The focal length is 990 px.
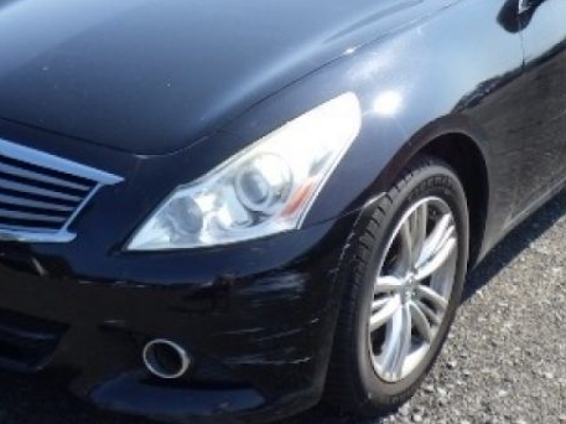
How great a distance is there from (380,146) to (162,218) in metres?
0.63

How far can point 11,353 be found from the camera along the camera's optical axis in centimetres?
264

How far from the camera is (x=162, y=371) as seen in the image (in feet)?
8.26

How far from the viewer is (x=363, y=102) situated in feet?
8.90

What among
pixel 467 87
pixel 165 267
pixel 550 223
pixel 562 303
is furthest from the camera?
pixel 550 223

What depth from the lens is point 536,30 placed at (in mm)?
3435

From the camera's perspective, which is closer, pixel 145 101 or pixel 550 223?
pixel 145 101

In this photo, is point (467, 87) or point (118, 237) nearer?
point (118, 237)

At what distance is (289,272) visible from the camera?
8.16 ft

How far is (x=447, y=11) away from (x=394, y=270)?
882mm

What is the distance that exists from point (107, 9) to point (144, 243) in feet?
3.89

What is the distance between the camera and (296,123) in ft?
8.51

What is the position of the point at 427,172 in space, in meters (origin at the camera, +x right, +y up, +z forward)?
(0.42, 0.11, 2.84)

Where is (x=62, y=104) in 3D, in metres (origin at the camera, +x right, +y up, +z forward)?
(-0.61, 0.30, 2.71)

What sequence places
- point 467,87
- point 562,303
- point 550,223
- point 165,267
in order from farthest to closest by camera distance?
point 550,223 → point 562,303 → point 467,87 → point 165,267

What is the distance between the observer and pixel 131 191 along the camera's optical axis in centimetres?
246

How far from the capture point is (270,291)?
2.48 meters

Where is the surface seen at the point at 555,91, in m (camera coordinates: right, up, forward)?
(0.99, 0.44, 3.57)

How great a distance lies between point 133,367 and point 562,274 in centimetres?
200

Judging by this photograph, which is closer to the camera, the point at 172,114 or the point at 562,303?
the point at 172,114

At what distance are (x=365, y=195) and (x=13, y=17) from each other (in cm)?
149

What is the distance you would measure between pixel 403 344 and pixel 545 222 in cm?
166

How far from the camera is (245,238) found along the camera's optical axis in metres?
2.46
